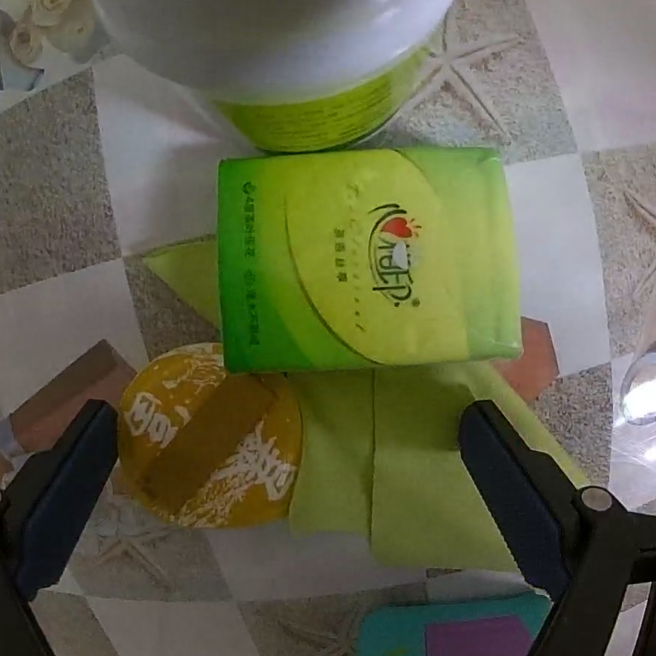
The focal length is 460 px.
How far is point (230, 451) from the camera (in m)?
0.098
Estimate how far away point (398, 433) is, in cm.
10.5
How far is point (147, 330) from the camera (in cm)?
11.3
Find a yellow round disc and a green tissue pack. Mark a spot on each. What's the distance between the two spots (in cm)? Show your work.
Yellow round disc: pixel (249, 488), depth ≈ 9.9 cm
Green tissue pack: pixel (364, 257), depth ≈ 8.3 cm
Gap across the image ≈ 5.8 cm
Depth gap = 9.9 - 8.3 = 1.6 cm
Distance = sqrt(gap across the image^2 + depth gap^2) = sqrt(5.8^2 + 1.6^2) = 6.0 cm
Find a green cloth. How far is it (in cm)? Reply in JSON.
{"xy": [381, 471], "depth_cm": 10.6}
